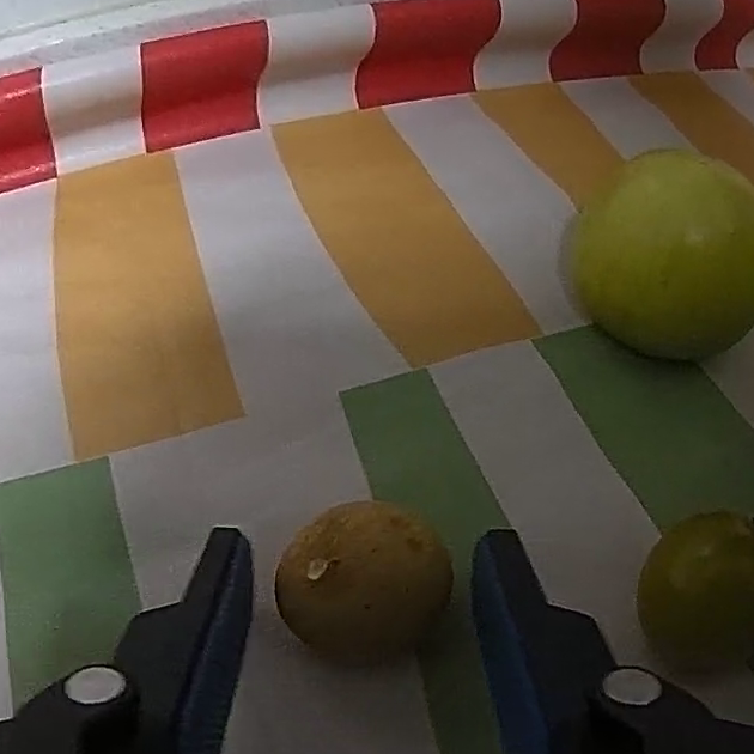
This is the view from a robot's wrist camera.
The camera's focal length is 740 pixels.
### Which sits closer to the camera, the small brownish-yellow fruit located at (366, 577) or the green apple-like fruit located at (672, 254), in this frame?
the small brownish-yellow fruit

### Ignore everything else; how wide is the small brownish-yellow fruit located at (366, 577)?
27 millimeters

